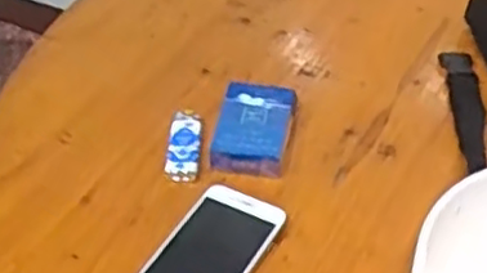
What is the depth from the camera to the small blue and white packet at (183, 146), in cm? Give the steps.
Edge pixels: (187, 112), (179, 181)
Real size parallel to the image plane: about 5.5 cm
Apparent size = sqrt((187 - 179)^2 + (181 - 112)^2) = 69 px
Focal length: about 810 px
Depth = focal length * real size / apparent size = 810 * 5.5 / 69 = 64.6 cm
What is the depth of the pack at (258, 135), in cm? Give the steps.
Edge pixels: (261, 84), (242, 173)
Real size parallel to the image plane: about 7.3 cm
Apparent size = sqrt((261 - 242)^2 + (173 - 84)^2) = 91 px
Depth = focal length * real size / apparent size = 810 * 7.3 / 91 = 65.0 cm
